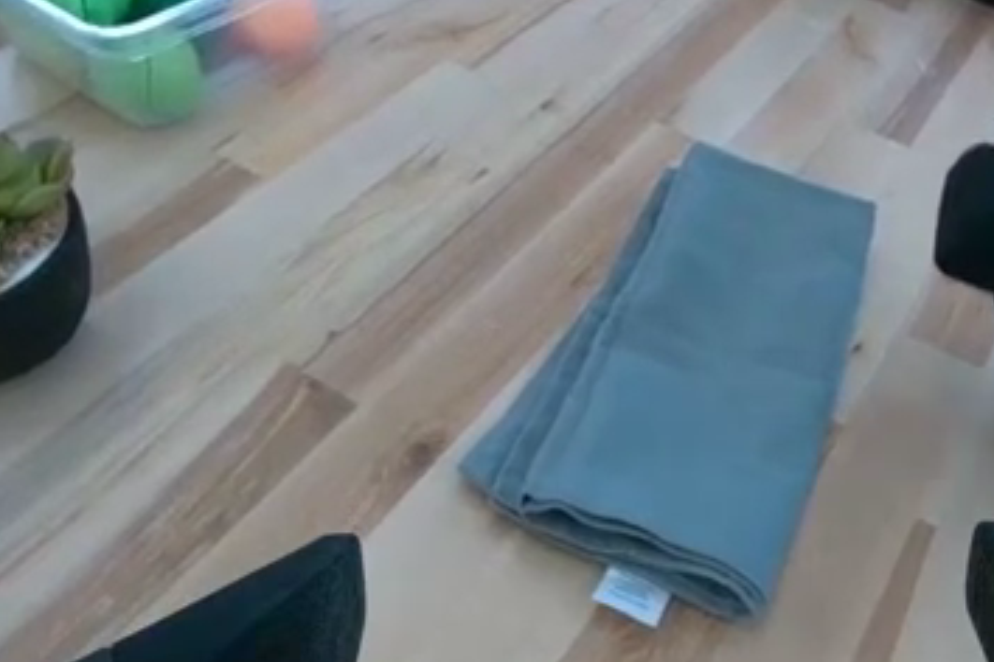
Q: would the grey cloth be more than 30 cm across
A: No
Q: Which is nearer to us in this shot, the grey cloth or the pale orange ball seen at x=279, y=23?
A: grey cloth
Q: how far between the pale orange ball seen at x=279, y=23 and the grey cloth seen at x=647, y=458
In centimetres, please. A rough figure will do.
A: 33
